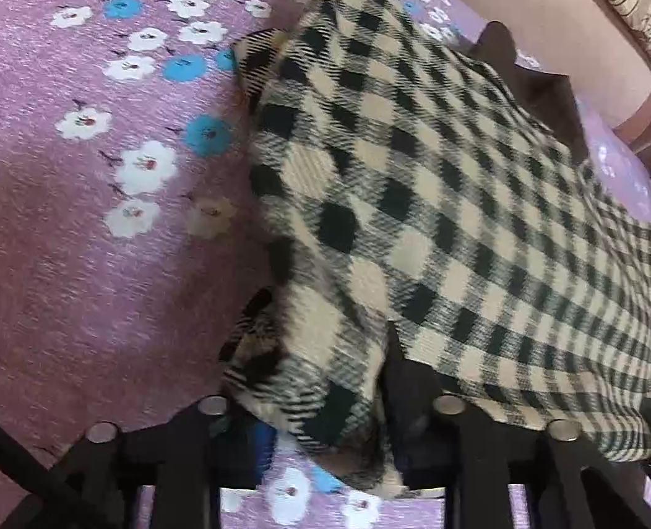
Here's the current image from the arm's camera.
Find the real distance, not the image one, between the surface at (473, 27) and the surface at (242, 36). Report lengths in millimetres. Approximately 323 millimetres.
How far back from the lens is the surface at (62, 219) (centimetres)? Approximately 11.5 centimetres.
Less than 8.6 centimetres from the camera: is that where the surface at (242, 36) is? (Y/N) N.
